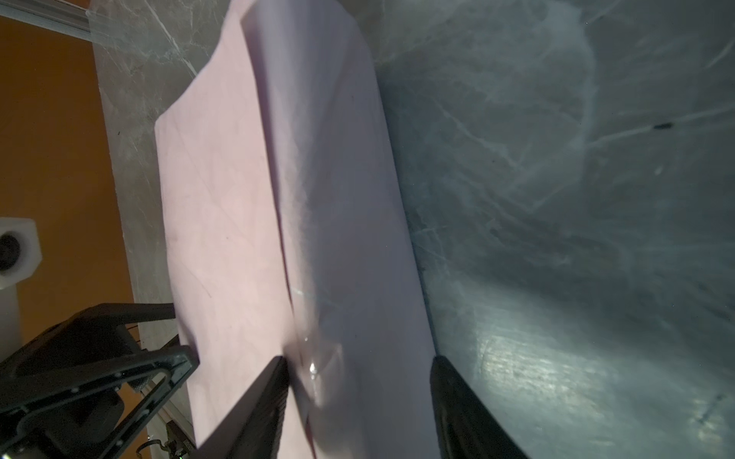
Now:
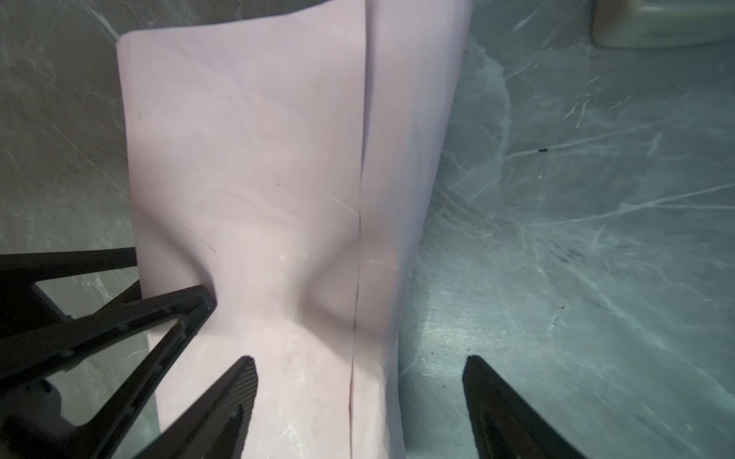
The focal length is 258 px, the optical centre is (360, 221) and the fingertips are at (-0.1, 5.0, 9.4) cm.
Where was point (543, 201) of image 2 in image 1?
[666, 210]
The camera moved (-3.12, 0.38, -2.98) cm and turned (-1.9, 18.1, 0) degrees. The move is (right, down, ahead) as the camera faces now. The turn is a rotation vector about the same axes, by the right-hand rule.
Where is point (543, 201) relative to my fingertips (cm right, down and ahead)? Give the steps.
In image 1: (666, 210)
Lens distortion: small
Without the rotation = (666, 210) rotated by (1.9, -18.1, 0) degrees = (520, 205)
Disparity in x = 520 - 543 = -23 px
Pixels from centre = 520 - 360 = 160 px
Depth = (focal length * move right - pixels from centre * move ahead) / disparity = (258 * (-3.12) - 160 * (-2.98)) / (-23) = (-804.96 - (-476.8)) / (-23) = -328.16 / (-23) = 14.3 cm
Right of the camera = (x - centre x) * depth / focal length = (543 - 360) * 14.3 / 258 = 10.1 cm
Down from the camera = (y - centre y) * depth / focal length = (201 - 221) * 14.3 / 258 = -1.1 cm
Offset = (right, down, depth) - fingertips = (10.1, -1.1, 14.3) - (-0.1, 5.0, 9.4) = (10.2, -6.1, 4.9) cm
If I closed now, would that point be between the fingertips? no
